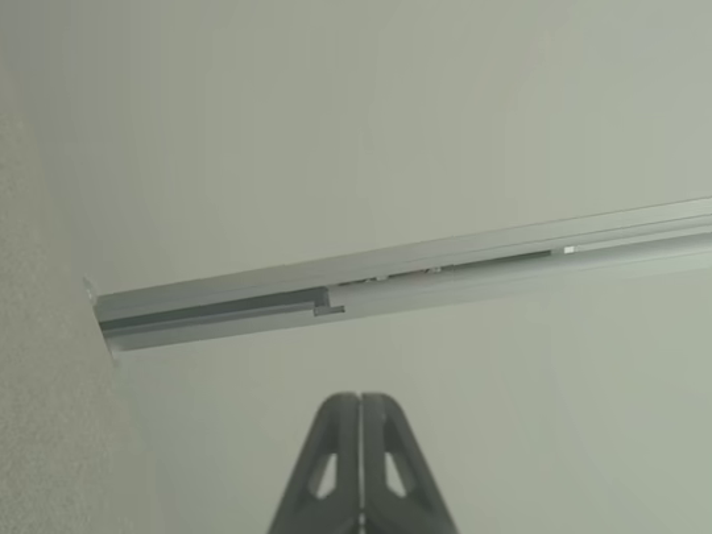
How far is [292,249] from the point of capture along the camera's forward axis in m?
0.700

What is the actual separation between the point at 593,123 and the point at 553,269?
0.519ft

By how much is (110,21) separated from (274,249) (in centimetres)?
26.0

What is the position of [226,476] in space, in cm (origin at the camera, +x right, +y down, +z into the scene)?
(-16.1, 26.0, 77.6)

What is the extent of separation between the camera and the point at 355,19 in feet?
2.123

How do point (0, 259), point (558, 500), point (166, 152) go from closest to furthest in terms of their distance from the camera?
point (0, 259), point (166, 152), point (558, 500)

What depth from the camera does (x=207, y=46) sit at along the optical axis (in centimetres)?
64.8

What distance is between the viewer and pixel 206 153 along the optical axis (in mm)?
672

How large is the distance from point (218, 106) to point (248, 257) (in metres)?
0.153

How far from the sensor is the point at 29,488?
24.9 centimetres

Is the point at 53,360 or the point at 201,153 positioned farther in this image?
the point at 201,153

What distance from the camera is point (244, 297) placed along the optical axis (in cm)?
71.6

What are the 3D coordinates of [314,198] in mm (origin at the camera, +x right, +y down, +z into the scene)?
(-42, -69, 688)

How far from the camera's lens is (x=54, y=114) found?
656 millimetres

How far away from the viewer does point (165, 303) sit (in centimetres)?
71.3

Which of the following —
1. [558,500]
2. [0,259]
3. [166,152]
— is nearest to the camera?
[0,259]

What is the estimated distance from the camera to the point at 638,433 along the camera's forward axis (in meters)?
0.781

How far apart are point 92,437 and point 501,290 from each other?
517mm

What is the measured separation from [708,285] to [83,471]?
0.702 m

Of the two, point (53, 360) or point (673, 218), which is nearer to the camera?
point (53, 360)

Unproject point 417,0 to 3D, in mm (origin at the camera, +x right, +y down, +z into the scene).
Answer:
(58, -247, 645)

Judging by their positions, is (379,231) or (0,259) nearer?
(0,259)

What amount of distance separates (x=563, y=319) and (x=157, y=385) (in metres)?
0.479
